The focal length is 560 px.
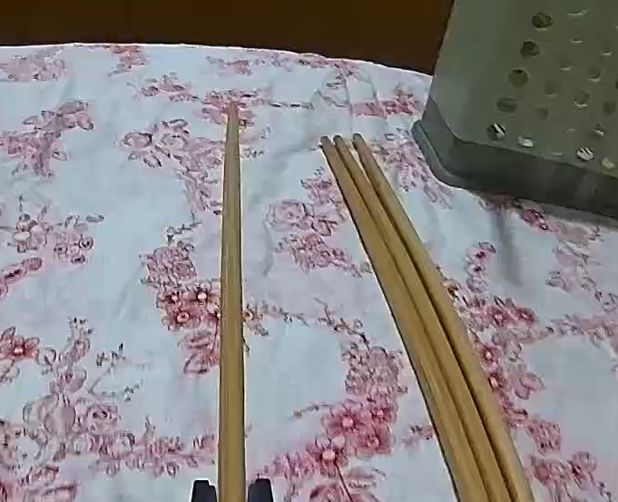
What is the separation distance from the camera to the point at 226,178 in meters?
0.223

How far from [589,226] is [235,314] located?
0.200 metres

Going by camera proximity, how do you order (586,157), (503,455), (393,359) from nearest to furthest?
1. (503,455)
2. (393,359)
3. (586,157)

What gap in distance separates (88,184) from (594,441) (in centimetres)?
20.6

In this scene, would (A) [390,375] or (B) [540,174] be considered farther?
(B) [540,174]

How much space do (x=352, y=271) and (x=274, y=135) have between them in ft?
0.310

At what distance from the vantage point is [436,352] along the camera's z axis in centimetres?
16.9

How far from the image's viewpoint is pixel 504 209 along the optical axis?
255 millimetres

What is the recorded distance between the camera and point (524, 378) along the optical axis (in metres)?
0.174

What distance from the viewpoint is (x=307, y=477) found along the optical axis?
5.22 inches

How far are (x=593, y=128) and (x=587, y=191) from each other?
39mm

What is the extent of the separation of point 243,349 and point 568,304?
13.5 cm

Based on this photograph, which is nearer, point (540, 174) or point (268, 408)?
point (268, 408)

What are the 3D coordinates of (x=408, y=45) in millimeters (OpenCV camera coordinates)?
(271, -546, 1400)

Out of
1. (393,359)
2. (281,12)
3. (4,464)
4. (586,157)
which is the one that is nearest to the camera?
(4,464)

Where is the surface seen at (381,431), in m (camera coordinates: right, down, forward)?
(0.021, 0.049, 0.148)

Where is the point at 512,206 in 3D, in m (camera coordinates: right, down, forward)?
(0.098, -0.024, 0.259)

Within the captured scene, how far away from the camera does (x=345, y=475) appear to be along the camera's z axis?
13.5 centimetres

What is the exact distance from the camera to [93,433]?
0.422ft

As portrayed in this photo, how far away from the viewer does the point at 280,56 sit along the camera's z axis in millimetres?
344

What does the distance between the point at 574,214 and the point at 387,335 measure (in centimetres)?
15.8

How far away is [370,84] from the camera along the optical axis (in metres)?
0.333
